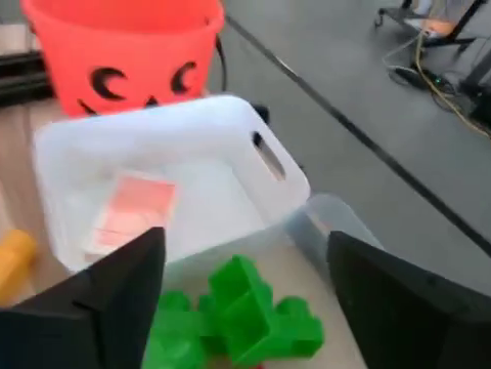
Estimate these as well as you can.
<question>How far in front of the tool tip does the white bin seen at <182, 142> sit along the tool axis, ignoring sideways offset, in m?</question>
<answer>0.241 metres</answer>
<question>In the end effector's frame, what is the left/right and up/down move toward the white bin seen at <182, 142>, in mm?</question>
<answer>46 millimetres left, then 24 millimetres down</answer>
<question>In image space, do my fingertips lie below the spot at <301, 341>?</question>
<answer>no</answer>
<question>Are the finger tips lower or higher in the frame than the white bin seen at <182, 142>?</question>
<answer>lower</answer>
